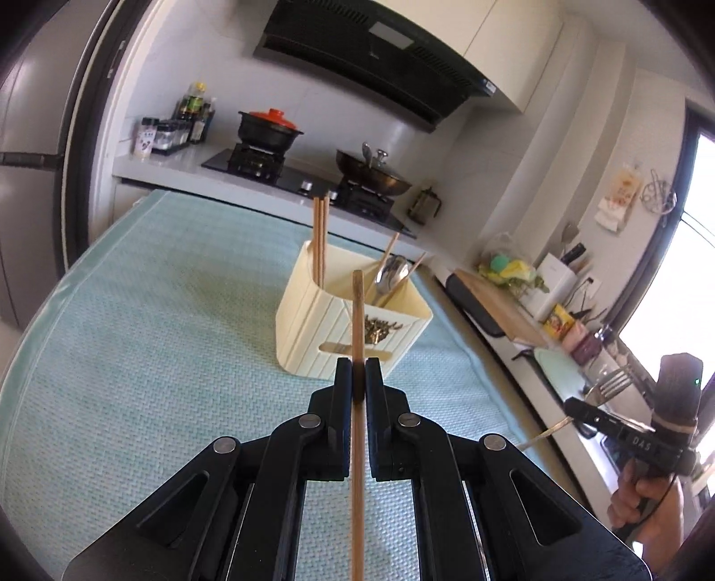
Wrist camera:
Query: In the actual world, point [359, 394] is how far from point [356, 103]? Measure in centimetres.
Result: 128.2 cm
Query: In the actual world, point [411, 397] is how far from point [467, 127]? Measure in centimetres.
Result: 136.7 cm
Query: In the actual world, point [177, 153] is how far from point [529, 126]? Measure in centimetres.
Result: 130.6 cm
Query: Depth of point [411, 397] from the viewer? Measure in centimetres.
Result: 37.8 cm
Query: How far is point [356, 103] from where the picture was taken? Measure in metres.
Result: 1.020 m
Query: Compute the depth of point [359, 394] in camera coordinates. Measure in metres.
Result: 0.115 m
